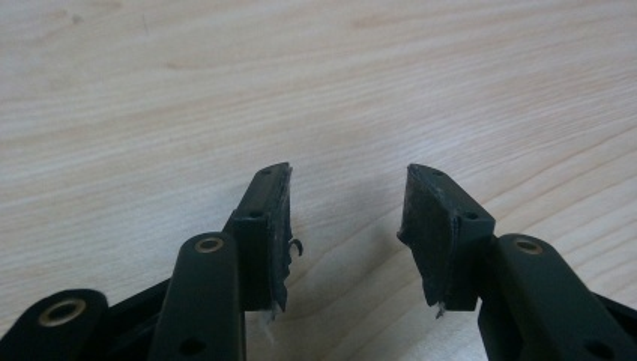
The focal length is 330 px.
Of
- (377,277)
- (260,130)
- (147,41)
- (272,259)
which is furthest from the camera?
(147,41)

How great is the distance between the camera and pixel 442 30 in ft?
0.527

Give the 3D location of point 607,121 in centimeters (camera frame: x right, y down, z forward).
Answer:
(12.4, -2.6, 13.9)

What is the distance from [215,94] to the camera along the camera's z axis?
0.459 feet

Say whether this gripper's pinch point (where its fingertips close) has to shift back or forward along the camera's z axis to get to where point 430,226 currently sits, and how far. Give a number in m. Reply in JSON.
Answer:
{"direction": "back", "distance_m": 0.031}

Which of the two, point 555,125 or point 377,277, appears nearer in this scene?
point 377,277

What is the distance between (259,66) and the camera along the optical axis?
147 millimetres

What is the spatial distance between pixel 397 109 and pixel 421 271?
69 mm

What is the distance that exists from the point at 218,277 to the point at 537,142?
5.29 inches

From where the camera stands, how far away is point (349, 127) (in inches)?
5.26

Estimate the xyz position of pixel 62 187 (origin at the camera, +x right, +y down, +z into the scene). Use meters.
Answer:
(-0.094, 0.002, 0.119)

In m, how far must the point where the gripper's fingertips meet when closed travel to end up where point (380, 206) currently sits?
0.014

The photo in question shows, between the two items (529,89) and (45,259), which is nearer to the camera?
(45,259)

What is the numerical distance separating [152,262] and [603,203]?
16.4 cm

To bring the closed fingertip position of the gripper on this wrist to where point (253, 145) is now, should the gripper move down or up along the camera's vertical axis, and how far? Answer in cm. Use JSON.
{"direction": "up", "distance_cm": 2.2}

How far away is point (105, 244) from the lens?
110 millimetres

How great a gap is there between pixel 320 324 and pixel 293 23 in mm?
137

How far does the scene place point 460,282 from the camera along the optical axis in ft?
0.246

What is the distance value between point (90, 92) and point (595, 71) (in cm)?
22.8

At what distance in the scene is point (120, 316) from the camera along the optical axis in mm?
62

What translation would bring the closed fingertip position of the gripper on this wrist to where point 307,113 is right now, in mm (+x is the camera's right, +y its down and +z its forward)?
(-14, -35, 23)

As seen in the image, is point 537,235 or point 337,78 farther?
point 337,78

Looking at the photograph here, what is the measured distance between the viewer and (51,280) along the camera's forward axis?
0.344 ft

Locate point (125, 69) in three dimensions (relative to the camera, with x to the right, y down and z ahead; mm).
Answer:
(-86, -50, 145)

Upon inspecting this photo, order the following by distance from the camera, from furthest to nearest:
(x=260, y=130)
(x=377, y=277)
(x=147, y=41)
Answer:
(x=147, y=41) → (x=260, y=130) → (x=377, y=277)

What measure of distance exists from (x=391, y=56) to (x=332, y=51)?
2.7cm

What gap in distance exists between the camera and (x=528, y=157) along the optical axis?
12.9 centimetres
